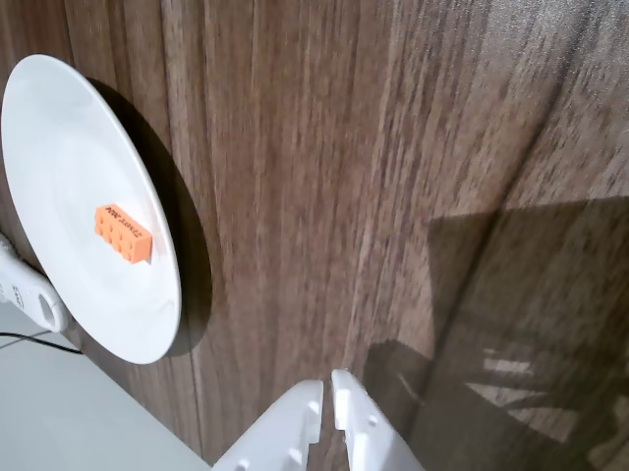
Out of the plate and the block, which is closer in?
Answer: block
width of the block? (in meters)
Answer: 0.020
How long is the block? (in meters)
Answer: 0.042
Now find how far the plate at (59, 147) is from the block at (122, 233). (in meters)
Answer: 0.087
